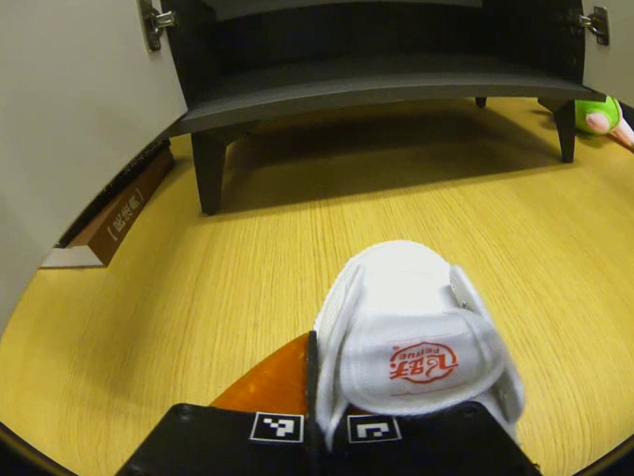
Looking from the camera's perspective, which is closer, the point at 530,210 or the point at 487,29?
the point at 530,210

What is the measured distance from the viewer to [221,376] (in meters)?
0.170

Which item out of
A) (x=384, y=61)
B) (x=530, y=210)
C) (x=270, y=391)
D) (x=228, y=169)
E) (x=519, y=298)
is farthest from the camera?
(x=228, y=169)

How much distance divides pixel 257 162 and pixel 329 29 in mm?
256

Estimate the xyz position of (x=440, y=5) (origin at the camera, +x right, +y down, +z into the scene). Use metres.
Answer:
(0.191, -0.410, 0.303)

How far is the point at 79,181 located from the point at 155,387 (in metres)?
0.158

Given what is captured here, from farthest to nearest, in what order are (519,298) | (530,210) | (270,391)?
(530,210)
(519,298)
(270,391)

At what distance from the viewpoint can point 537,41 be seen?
0.225 meters

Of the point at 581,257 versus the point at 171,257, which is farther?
the point at 171,257

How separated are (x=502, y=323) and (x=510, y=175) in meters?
0.202

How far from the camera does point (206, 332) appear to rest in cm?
19.8

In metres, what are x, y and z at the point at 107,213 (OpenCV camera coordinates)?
(-0.242, -0.024, 0.284)

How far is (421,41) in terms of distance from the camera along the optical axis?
13.94 inches

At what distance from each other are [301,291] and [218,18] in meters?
0.442

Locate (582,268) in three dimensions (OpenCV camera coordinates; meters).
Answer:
(0.206, 0.035, 0.165)

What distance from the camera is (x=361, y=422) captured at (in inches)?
3.03

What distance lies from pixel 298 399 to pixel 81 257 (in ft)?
1.020

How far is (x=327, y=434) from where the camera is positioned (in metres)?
0.076

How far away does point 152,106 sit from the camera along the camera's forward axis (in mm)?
182

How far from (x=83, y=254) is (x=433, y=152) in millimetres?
431

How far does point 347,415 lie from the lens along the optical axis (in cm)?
8.3

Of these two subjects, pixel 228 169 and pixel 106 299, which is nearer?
pixel 106 299

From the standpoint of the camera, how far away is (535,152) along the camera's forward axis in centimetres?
29.5
